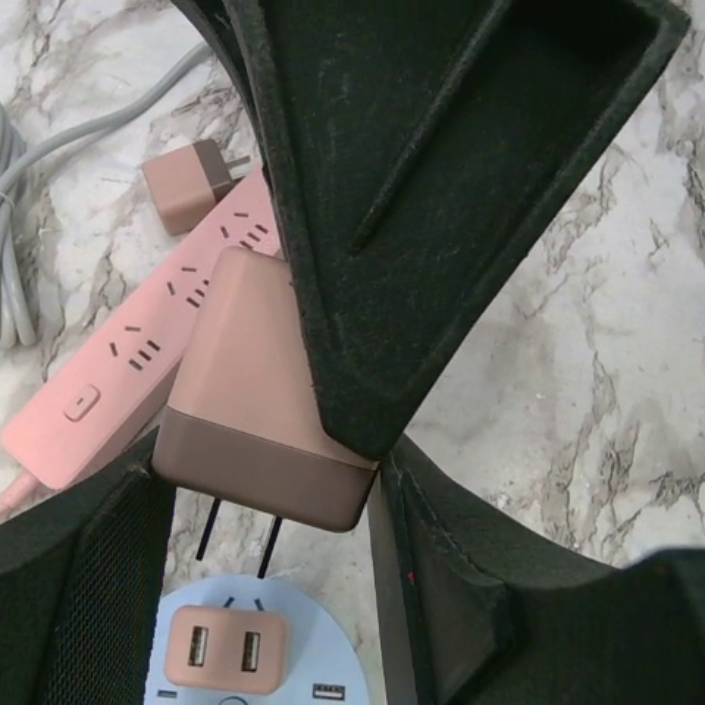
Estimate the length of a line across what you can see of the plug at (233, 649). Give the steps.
True size ≈ 4.0 cm
Endpoints: (168, 643), (285, 655)
Apparent size = √((285 − 168)² + (655 − 643)²) = 118 px
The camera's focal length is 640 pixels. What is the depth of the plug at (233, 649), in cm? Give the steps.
Distance = focal length × true size / apparent size = 640 × 4.0 / 118 = 21.7 cm
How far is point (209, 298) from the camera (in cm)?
11.8
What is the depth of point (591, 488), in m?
0.307
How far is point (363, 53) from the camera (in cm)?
9.8
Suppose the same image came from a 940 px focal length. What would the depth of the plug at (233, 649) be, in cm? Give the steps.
Distance = focal length × true size / apparent size = 940 × 4.0 / 118 = 31.9 cm
